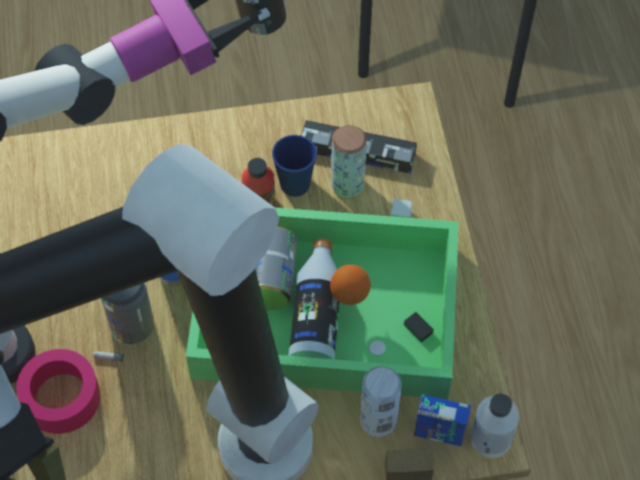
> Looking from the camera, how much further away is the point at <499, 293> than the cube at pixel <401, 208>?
1.00 m.
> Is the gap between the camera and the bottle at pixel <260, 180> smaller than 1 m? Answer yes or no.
No.
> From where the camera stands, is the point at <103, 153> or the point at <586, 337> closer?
The point at <103, 153>.
